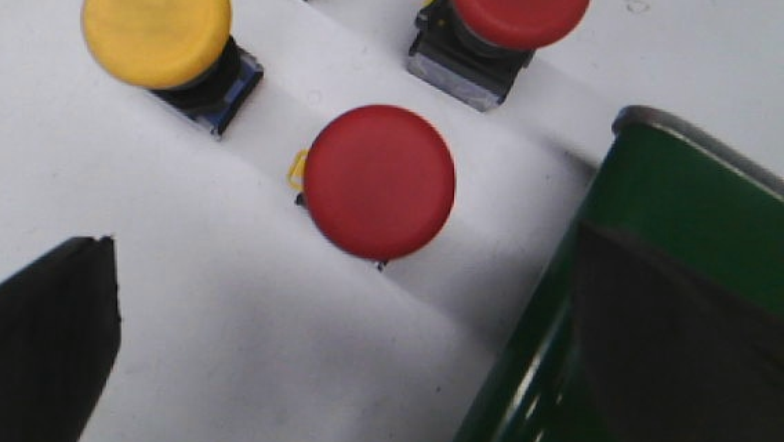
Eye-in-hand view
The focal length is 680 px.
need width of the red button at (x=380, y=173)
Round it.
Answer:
About 4 cm.
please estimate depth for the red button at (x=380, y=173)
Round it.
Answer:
About 17 cm.
